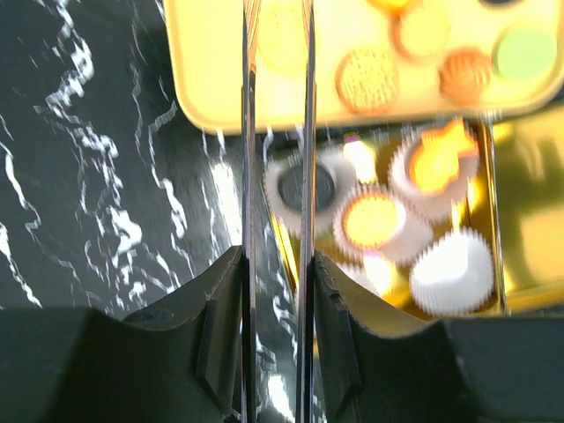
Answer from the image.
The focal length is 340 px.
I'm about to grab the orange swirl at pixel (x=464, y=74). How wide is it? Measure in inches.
It measures about 1.5 inches.

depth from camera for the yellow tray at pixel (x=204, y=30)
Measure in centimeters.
Close to 27.4 centimeters.

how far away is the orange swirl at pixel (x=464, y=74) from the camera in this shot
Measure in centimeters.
It's about 26.4 centimeters away.

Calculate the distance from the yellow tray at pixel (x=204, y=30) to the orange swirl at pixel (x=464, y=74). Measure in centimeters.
Close to 20.8 centimeters.

